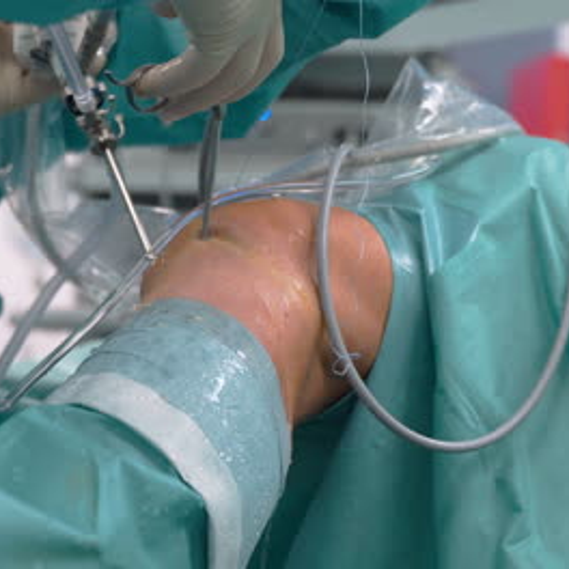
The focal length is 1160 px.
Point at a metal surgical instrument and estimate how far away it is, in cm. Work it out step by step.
Location: (95, 121)
Edges: (54, 24), (149, 255)
Size in the image = √((149 − 54)² + (255 − 24)²) = 250 px
Real size ≈ 16.0 cm
Distance = focal length × real size / size in the image = 1160 × 16.0 / 250 = 74.2 cm
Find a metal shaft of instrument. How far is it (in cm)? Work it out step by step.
Location: (210, 167)
Edges: (201, 238), (216, 106)
Size in the image = √((216 − 201)² + (238 − 106)²) = 133 px
Real size ≈ 9.5 cm
Distance = focal length × real size / size in the image = 1160 × 9.5 / 133 = 82.9 cm
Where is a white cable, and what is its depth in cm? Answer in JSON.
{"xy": [550, 356], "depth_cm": 74.2}
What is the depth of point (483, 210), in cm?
80.0
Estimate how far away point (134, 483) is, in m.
0.599
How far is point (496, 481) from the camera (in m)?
0.752
